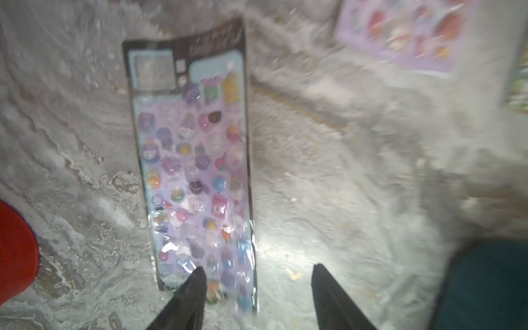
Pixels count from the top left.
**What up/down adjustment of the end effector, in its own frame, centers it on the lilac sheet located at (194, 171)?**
up by 2.1 centimeters

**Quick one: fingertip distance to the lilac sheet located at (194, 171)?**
about 8.6 centimeters

